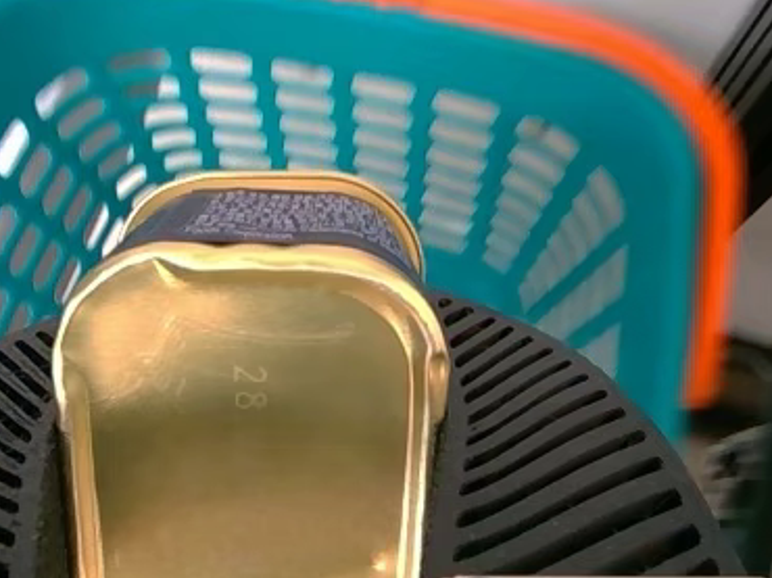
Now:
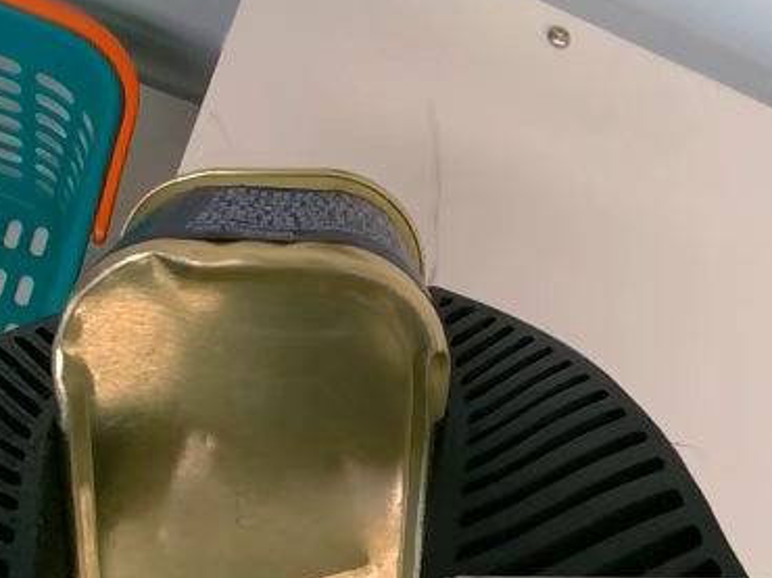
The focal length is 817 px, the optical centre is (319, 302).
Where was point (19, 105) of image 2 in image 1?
[483, 163]
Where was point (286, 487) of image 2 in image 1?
moved
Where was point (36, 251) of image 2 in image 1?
hidden
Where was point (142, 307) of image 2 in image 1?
moved
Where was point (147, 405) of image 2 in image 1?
moved
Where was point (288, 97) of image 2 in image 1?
out of view
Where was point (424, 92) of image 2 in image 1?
out of view
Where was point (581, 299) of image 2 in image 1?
out of view
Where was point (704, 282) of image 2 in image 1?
out of view
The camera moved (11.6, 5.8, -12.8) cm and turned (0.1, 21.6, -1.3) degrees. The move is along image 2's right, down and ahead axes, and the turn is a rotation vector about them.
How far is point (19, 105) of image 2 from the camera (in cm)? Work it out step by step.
Same point in image 1: (483, 163)
Lens distortion: small
Corrected for the turn = (483, 163) rotated by (-0.1, -21.6, 1.3) degrees = (174, 165)
Shift in x = 174 - 19 = 155 px
Pixels from centre = 174 - 319 = -145 px
Depth = (focal length × move right - pixels from centre × move ahead) / shift = (817 × 11.6 - (-145) × (-12.8)) / 155 = (9477.2 - 1856) / 155 = 7621.2 / 155 = 49.2 cm
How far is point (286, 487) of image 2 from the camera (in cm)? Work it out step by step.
Same point in image 1: it moved, so can't triangulate
Depth ≈ 10.2 cm
